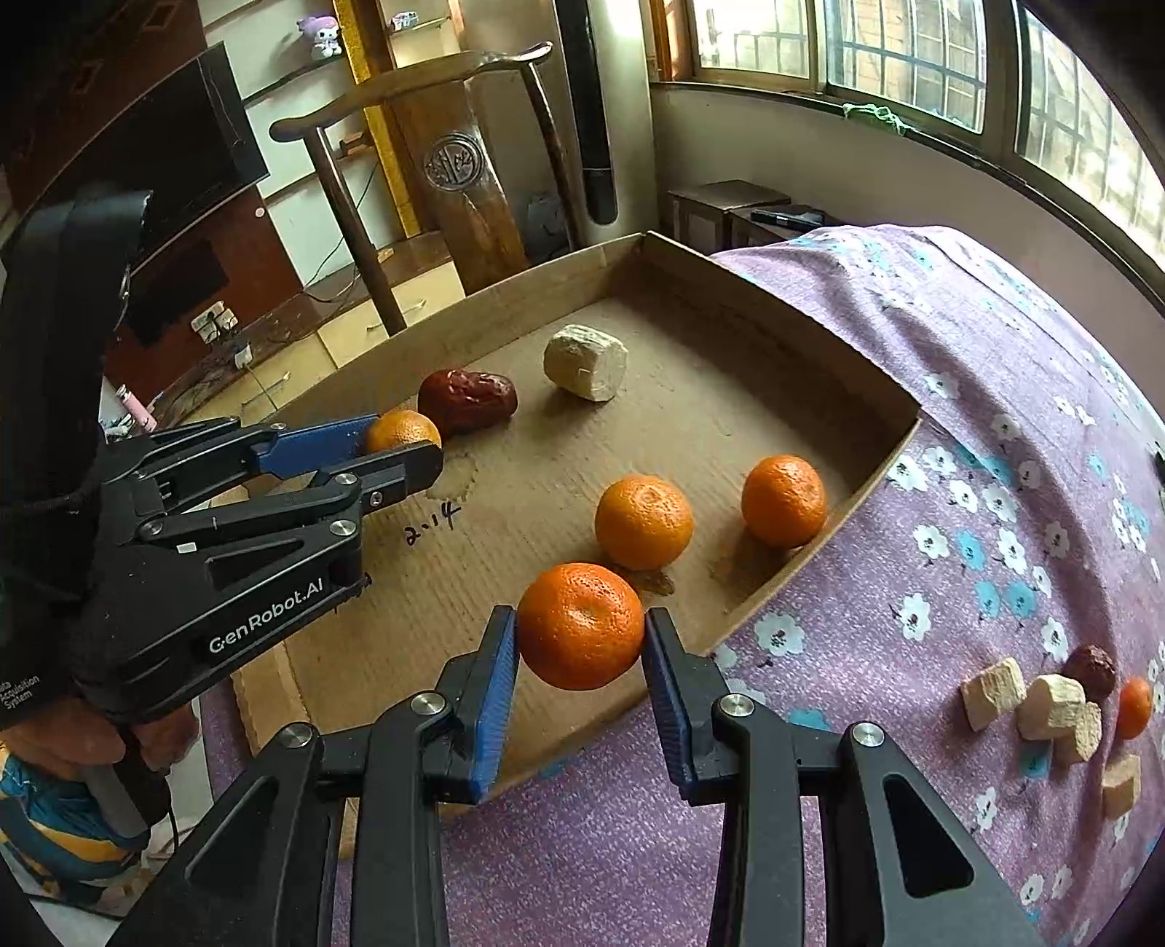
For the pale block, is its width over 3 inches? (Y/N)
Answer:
N
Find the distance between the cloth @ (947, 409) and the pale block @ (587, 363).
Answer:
9.0 inches
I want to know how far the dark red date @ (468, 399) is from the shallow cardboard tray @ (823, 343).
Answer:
7.0 inches
